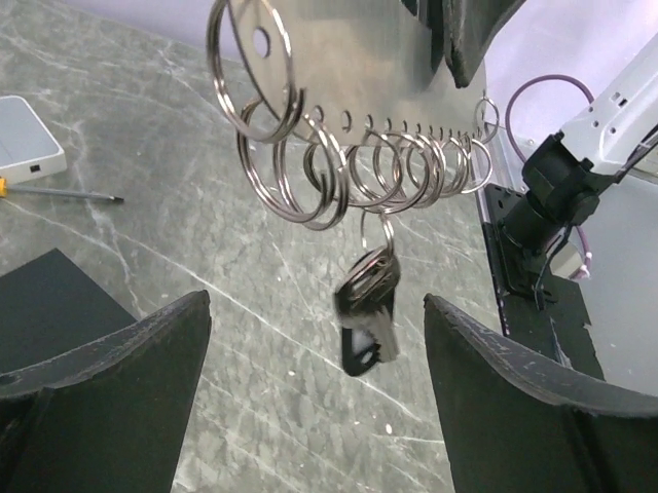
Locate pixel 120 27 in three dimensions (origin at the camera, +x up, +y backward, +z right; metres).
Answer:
(0.323, -0.653, -0.306)

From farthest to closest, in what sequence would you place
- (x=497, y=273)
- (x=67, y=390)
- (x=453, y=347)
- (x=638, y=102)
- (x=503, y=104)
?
(x=503, y=104)
(x=497, y=273)
(x=638, y=102)
(x=453, y=347)
(x=67, y=390)

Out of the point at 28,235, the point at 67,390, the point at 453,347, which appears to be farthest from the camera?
the point at 28,235

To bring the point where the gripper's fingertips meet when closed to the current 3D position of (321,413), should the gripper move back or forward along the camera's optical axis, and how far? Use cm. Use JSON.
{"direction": "forward", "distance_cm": 21.7}

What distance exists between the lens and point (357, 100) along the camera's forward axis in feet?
0.30

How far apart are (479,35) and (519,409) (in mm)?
107

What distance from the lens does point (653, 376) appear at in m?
0.50

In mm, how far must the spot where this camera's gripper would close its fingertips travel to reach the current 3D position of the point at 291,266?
310

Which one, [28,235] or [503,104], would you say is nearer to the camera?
[28,235]

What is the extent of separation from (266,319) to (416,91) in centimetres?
31.9

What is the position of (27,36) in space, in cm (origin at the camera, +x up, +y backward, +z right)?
(27.2, -57.4, -39.0)

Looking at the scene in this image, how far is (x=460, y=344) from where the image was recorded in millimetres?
105

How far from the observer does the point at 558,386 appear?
74 mm

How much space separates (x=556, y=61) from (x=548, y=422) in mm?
786

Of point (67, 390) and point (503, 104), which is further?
point (503, 104)

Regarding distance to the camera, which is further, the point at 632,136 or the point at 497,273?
the point at 497,273

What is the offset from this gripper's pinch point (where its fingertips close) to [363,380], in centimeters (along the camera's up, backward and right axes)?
(-10.2, -24.7, 3.5)

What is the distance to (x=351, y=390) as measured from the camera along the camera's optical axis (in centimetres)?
38.7

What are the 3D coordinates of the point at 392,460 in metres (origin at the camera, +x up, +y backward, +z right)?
(-0.174, -0.358, 0.052)

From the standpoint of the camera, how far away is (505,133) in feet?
2.61

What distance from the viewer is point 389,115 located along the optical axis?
10.6cm

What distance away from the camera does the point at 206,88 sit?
61.5cm

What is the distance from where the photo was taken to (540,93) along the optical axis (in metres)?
0.74

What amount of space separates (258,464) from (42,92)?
1.575ft

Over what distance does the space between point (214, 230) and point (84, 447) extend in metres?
0.39

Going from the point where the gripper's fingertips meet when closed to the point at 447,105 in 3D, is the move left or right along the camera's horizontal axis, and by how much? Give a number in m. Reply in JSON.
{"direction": "right", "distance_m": 0.043}

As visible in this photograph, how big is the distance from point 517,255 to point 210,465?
0.43 meters
